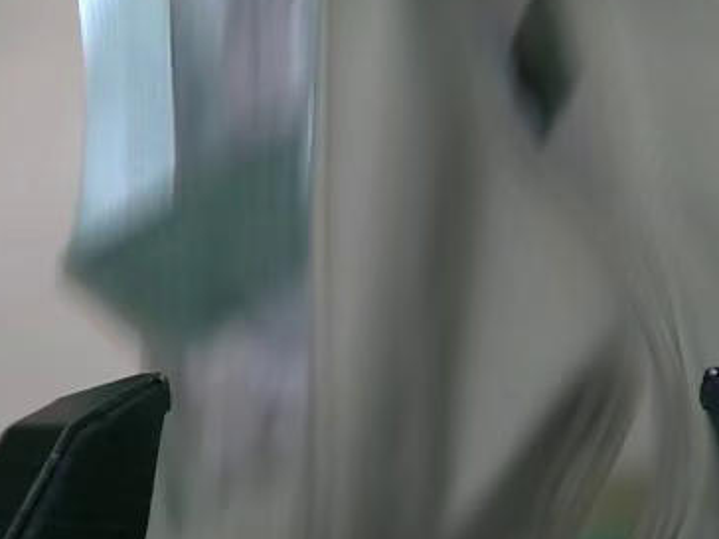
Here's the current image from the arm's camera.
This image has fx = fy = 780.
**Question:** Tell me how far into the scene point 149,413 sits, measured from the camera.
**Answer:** Around 0.092 metres

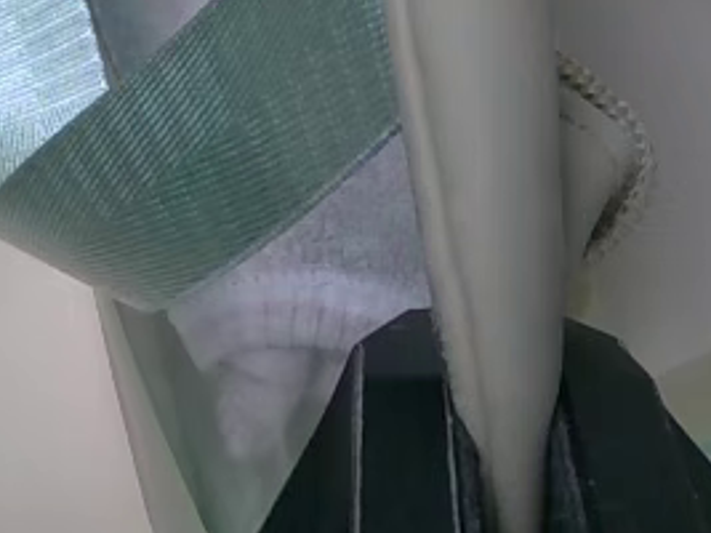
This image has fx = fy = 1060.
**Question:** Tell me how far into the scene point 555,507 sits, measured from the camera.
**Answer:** Around 0.068 metres

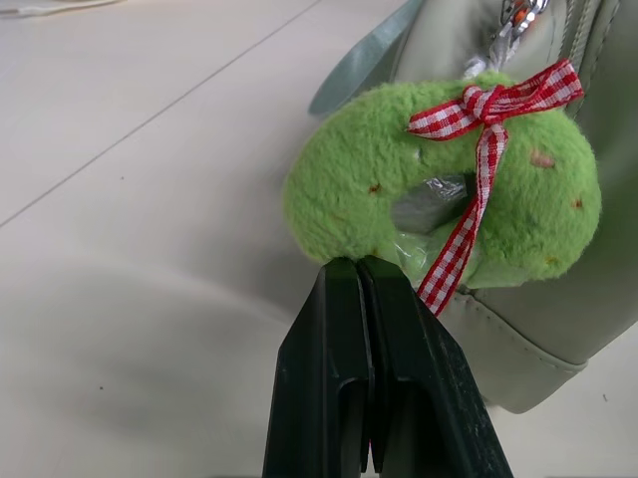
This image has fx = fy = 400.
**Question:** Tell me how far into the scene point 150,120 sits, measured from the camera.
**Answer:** Around 0.285 metres

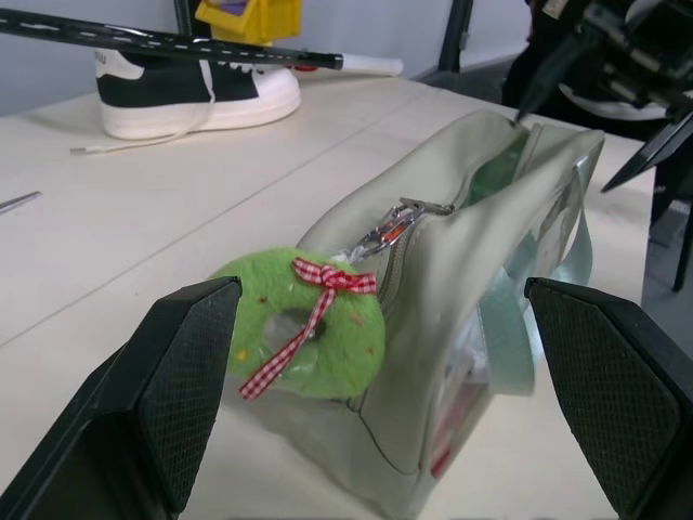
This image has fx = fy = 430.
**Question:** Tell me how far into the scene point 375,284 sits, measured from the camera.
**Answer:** Around 0.159 metres

